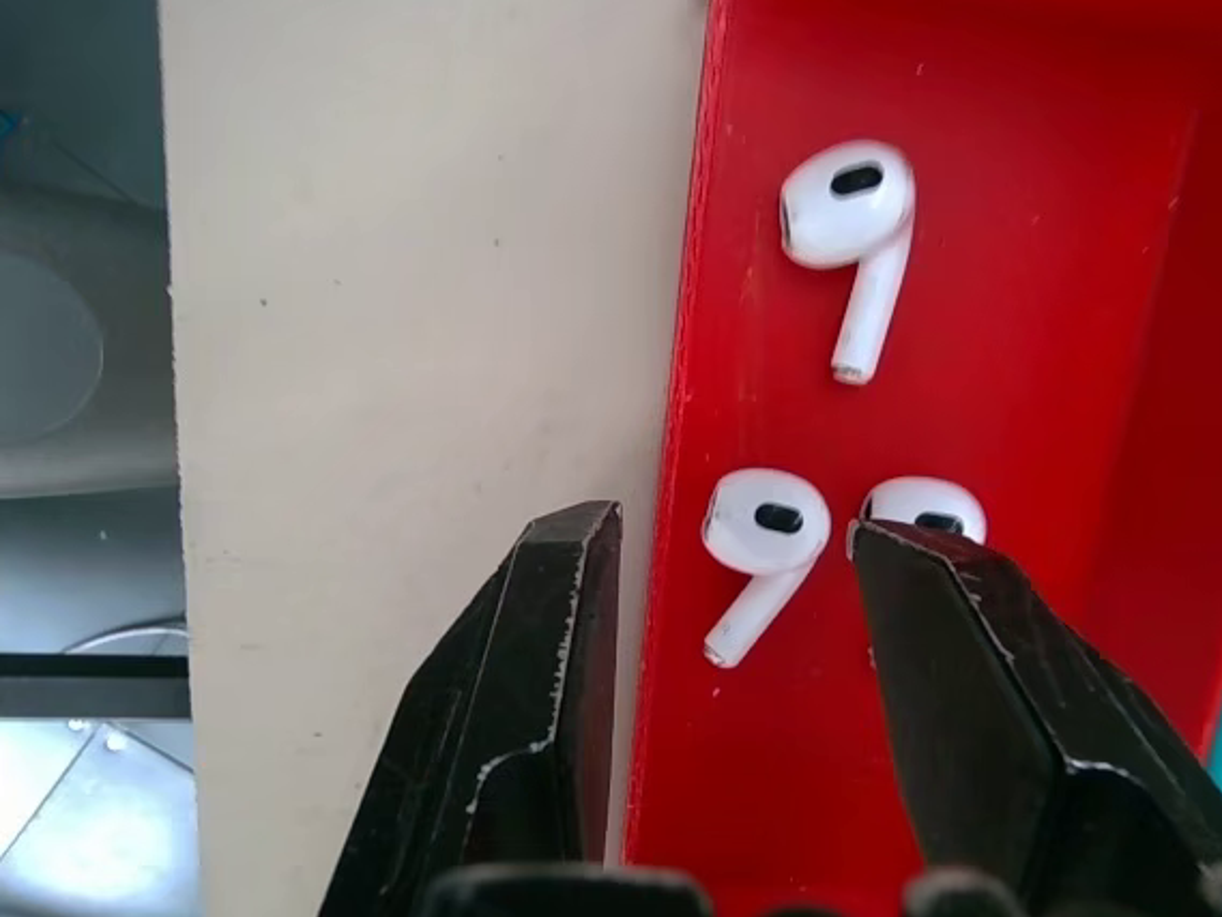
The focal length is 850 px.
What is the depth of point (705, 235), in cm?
11.8
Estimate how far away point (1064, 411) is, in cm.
13.0
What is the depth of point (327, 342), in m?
0.12
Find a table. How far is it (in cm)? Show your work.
Position in the image: (411, 297)
Opposite edges: (183, 487), (653, 487)
Size in pixels = 653 - 183 = 470 px
Physical size: about 6.7 cm
Distance = focal length * physical size / size in pixels = 850 * 6.7 / 470 = 12.1 cm
